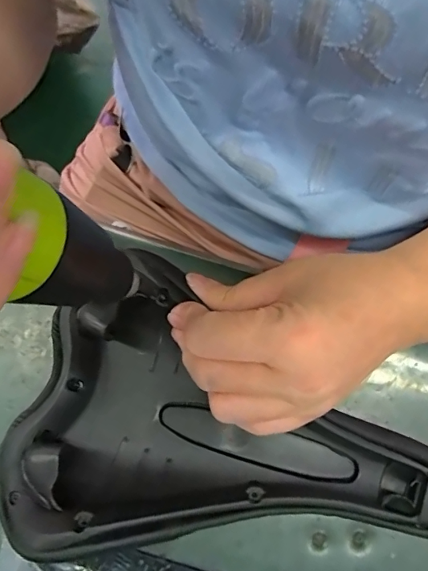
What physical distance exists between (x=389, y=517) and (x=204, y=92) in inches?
9.08

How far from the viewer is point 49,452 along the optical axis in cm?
23.4

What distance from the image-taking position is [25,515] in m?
0.233

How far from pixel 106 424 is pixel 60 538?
65 millimetres

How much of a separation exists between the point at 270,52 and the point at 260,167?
7.1 centimetres

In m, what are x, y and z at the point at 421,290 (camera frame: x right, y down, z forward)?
(0.101, 0.003, 0.213)

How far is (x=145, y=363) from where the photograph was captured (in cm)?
26.9

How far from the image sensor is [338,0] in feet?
0.472

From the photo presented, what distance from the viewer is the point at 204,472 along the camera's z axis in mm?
241

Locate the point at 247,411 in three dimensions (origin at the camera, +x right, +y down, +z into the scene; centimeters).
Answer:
(1.5, 5.8, 20.3)

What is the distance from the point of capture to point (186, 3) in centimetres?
16.3

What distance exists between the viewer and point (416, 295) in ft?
0.696

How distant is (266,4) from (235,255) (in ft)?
0.685

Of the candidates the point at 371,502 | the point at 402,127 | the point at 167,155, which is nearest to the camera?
the point at 402,127

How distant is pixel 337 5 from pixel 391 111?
50 mm

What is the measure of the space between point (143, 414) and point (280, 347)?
0.112m

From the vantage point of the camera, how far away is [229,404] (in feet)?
0.666

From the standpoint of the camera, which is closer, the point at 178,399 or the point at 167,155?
the point at 178,399

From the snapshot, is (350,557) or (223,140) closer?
(223,140)

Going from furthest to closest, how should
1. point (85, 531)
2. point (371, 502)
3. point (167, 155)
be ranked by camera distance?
point (167, 155) → point (371, 502) → point (85, 531)

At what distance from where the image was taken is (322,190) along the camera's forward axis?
24.9 centimetres

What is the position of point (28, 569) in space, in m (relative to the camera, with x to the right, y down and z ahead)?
(-0.106, 0.164, 0.258)

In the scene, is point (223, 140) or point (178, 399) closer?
point (223, 140)
